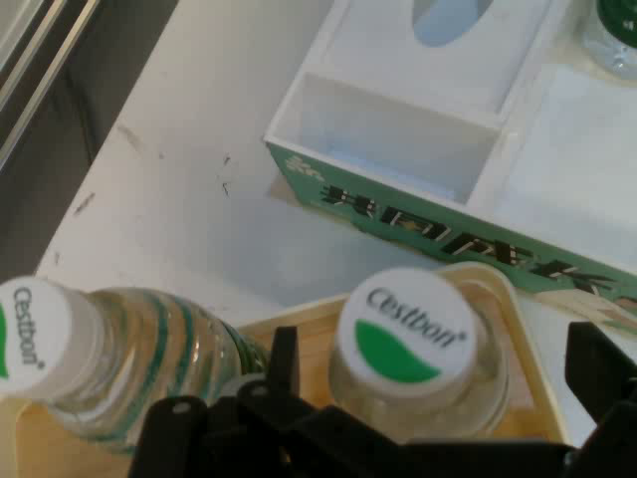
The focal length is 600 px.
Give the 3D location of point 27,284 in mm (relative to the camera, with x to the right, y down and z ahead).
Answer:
(-78, 12, 164)

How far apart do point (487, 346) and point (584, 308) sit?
6.07 inches

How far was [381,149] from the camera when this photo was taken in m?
0.339

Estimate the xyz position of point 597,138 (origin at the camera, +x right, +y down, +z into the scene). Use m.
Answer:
(0.154, -0.055, 0.337)

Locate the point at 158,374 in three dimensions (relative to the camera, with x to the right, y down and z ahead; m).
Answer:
(-0.051, 0.043, 0.193)

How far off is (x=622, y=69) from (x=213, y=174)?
247 mm

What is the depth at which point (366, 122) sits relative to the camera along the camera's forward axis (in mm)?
319

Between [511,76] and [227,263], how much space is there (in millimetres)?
191

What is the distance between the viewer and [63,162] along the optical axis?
2.153ft

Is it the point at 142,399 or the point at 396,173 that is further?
the point at 396,173

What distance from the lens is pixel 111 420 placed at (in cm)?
18.7

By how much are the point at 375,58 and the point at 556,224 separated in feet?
0.436

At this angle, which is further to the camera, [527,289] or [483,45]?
[527,289]

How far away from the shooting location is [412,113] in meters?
0.291

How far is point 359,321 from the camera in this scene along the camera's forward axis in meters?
0.142

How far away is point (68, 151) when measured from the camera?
66.1 centimetres

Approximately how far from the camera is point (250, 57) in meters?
0.413

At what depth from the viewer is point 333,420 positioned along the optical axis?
111 mm

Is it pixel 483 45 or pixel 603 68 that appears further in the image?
pixel 603 68

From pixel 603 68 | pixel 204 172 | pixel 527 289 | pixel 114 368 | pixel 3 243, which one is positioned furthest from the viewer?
pixel 3 243

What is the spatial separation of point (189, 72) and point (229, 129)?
5.9 cm

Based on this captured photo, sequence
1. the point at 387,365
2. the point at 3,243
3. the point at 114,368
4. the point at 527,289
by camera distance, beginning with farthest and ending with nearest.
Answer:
the point at 3,243, the point at 527,289, the point at 114,368, the point at 387,365

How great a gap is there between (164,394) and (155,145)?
0.812 ft
